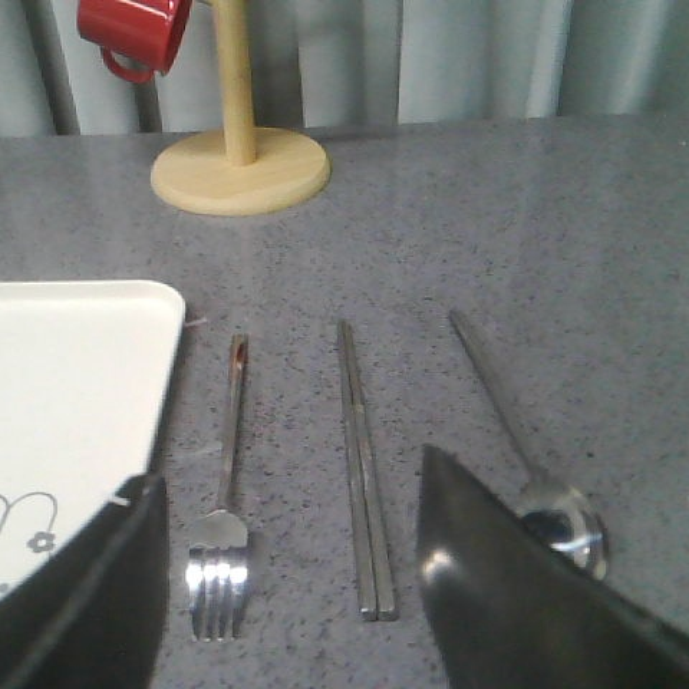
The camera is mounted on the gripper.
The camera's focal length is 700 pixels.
### Need to know: does aligning with the fork at (218,549) require a leftward move of the jaws? Return a boolean.
True

### How should the TCP move vertically in its camera image, up or down, to point straight at the fork at (218,549)?
Down.

### How deep is the fork at (218,549) relative to the fingertips, in the gripper's pointing direction in m?
0.148 m.

